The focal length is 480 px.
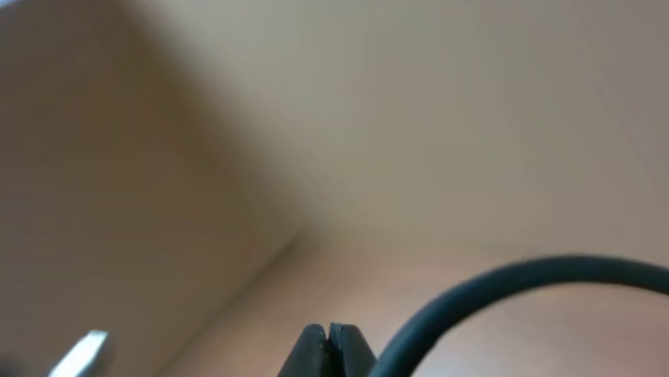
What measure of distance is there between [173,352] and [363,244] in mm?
461

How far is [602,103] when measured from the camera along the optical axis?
0.507 meters

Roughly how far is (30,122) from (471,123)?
30.29 inches

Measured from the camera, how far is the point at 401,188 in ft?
2.753

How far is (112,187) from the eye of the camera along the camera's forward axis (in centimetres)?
93.9

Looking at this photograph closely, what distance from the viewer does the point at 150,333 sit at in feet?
3.223

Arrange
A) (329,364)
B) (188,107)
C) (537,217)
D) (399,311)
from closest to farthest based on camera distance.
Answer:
(329,364) < (537,217) < (399,311) < (188,107)

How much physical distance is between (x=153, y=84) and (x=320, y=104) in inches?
15.78

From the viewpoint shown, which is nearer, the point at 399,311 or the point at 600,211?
the point at 600,211

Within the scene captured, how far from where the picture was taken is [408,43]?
0.627m

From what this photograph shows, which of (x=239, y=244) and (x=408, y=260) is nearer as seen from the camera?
(x=408, y=260)

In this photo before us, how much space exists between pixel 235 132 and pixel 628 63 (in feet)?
2.728

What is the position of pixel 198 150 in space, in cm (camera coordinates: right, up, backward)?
(-30.1, 8.5, -105.6)

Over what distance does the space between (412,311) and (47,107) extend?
0.755 m

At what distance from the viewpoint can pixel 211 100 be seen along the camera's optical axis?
106.6cm

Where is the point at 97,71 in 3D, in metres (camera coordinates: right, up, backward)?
(-0.469, 0.233, -0.931)

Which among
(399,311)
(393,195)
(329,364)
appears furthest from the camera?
(393,195)

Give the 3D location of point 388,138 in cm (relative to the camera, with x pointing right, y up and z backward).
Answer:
(8.8, 8.2, -77.8)

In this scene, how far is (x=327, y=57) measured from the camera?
748 mm

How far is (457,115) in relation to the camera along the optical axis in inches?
25.66

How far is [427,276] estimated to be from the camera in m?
0.849

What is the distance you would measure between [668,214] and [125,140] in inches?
36.06

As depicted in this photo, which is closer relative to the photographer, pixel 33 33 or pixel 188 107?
pixel 33 33
